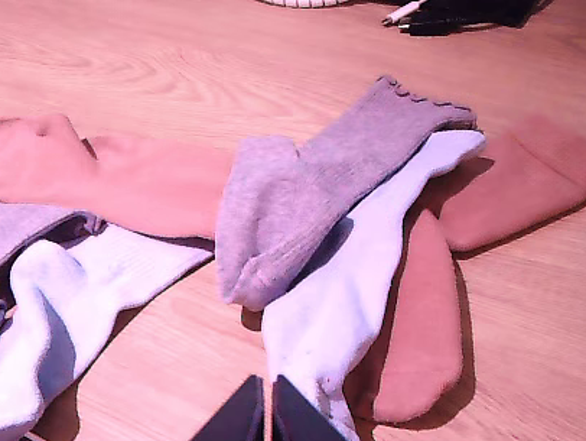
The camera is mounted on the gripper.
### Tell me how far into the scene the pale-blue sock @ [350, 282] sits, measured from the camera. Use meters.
0.33 m

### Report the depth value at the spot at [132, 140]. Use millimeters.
476 mm

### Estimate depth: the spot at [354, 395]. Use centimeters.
31 cm

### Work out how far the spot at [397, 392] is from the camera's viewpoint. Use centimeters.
30 cm

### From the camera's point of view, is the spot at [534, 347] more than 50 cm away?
No

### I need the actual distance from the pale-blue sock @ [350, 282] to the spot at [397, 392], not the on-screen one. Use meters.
0.06 m

